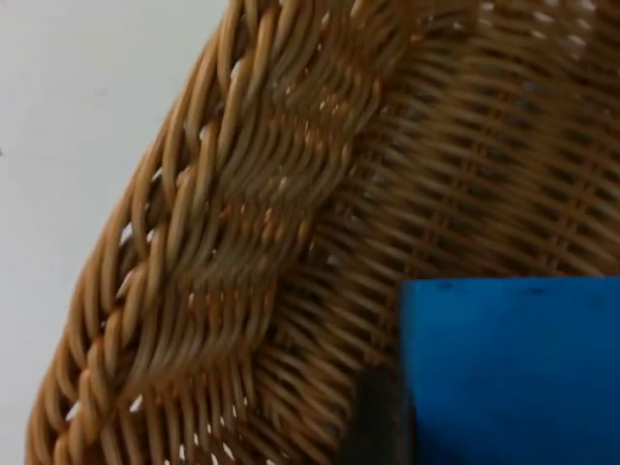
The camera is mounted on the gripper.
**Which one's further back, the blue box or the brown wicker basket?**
the brown wicker basket

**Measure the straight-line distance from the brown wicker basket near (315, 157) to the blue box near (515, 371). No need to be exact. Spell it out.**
three inches

